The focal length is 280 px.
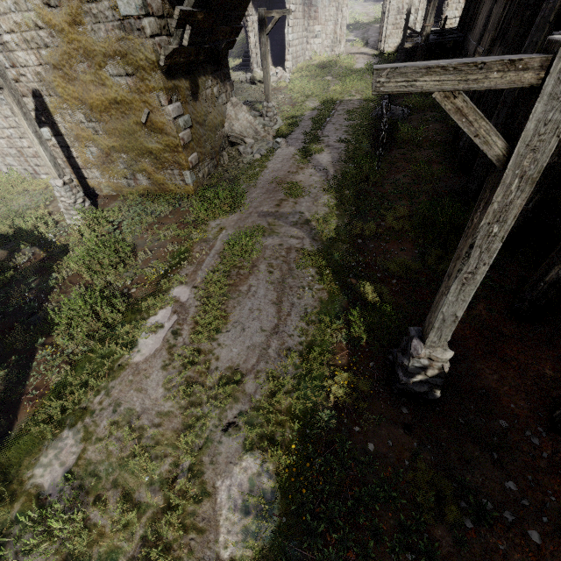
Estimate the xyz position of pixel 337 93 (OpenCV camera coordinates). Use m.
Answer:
(3.77, -12.29, 18.42)

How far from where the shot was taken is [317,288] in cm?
693

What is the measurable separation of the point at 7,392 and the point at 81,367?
1609 mm

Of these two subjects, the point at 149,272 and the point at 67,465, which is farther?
the point at 149,272

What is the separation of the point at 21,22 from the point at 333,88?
54.3 feet

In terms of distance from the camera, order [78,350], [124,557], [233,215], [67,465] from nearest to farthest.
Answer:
1. [124,557]
2. [67,465]
3. [78,350]
4. [233,215]

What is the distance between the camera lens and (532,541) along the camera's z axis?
358cm

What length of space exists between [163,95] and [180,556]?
1107 centimetres

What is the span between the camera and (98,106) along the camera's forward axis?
9.55 m

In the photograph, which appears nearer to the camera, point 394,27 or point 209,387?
point 209,387

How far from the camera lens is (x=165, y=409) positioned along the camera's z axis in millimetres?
5066

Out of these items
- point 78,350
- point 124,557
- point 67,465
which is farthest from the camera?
point 78,350

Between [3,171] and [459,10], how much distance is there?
109 ft

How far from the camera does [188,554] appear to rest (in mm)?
3643

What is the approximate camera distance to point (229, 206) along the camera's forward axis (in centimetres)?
991

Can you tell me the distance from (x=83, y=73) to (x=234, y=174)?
5708 mm

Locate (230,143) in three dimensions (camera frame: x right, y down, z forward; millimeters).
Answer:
(-2468, -6835, 13977)

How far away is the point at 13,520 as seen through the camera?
4.04 m

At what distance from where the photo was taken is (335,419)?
15.6 ft

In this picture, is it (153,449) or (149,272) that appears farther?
(149,272)

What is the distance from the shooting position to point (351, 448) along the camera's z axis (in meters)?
4.47

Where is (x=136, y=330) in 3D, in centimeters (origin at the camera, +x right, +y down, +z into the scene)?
(-326, 114, 633)

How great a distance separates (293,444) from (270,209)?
7249 mm
